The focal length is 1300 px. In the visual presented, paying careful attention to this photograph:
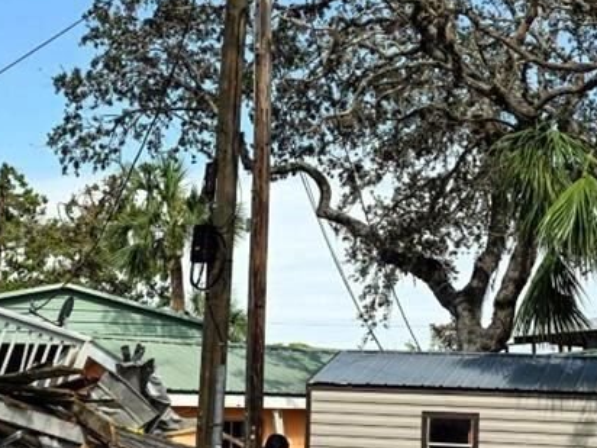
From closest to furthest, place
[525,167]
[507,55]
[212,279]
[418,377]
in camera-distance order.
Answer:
[212,279]
[525,167]
[418,377]
[507,55]

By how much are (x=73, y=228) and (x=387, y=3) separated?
21643mm

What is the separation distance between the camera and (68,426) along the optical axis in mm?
16833

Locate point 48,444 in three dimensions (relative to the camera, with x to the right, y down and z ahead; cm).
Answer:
(-327, 287, 1677)

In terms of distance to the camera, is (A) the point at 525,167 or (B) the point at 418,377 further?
(B) the point at 418,377

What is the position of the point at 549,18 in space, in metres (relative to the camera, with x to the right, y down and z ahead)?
(4.76, -3.88, 25.00)

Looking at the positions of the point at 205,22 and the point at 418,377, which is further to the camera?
the point at 205,22

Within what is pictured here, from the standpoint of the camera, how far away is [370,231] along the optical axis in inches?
1080

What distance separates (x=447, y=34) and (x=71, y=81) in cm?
850

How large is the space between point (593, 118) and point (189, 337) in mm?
10004

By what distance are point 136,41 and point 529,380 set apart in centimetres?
1093

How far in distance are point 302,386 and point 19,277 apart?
1923 centimetres

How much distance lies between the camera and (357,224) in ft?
90.2

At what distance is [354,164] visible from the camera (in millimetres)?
27238

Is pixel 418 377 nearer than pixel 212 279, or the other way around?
pixel 212 279

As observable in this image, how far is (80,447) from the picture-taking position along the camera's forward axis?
55.3ft

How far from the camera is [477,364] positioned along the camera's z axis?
21.8 meters

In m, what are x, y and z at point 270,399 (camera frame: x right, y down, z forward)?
(-0.54, 3.38, 24.86)

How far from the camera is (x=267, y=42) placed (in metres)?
14.3

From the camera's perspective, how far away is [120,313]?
93.4 ft

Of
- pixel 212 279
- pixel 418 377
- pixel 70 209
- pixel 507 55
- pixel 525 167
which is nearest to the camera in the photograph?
pixel 212 279

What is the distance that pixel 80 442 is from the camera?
16835 millimetres

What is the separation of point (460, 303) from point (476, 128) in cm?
390
